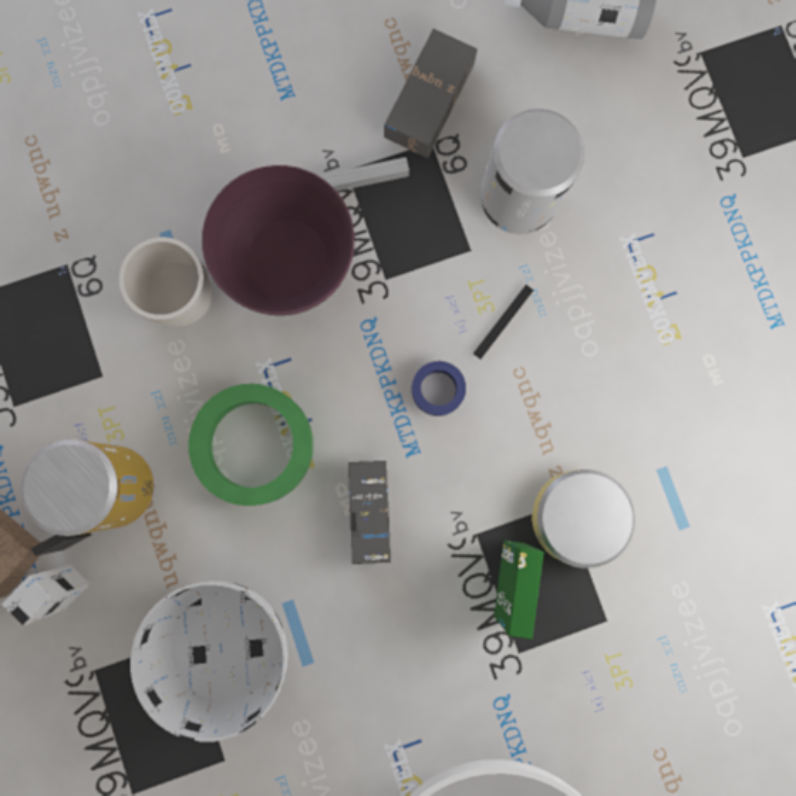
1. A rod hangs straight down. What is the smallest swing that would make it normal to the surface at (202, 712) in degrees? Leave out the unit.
72
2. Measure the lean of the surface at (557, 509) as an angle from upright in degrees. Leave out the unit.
90
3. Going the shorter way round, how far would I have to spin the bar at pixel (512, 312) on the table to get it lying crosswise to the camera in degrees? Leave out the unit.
52
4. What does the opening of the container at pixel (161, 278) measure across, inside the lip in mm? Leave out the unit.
64
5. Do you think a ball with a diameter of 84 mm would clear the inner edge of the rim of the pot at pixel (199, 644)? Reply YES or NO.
YES.
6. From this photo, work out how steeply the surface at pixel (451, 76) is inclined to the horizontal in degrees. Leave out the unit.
0
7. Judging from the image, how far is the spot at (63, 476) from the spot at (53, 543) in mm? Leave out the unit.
77
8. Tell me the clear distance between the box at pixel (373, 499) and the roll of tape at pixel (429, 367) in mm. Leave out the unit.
56
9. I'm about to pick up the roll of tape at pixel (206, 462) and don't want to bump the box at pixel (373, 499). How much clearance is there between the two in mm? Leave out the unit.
34
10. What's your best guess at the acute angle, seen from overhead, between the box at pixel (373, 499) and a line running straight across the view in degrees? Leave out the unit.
87
